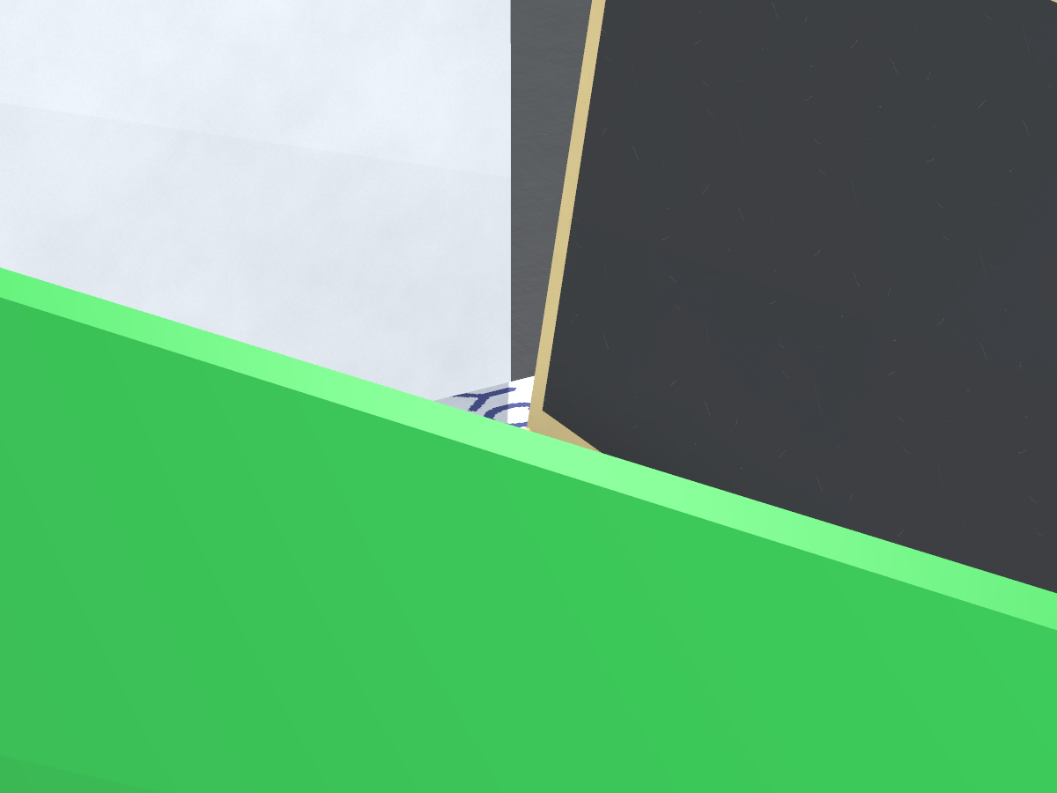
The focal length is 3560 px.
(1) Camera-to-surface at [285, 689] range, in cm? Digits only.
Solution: 72
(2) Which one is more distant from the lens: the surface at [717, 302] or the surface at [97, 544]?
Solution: surface at [717, 302]
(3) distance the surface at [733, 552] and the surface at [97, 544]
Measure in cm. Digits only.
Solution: 17
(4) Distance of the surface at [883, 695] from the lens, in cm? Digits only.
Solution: 63
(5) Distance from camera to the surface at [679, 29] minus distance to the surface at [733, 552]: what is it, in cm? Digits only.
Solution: 48
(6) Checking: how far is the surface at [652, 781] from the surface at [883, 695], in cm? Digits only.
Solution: 6
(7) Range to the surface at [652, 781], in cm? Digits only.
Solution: 67
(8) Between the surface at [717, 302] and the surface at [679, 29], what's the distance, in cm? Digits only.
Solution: 9
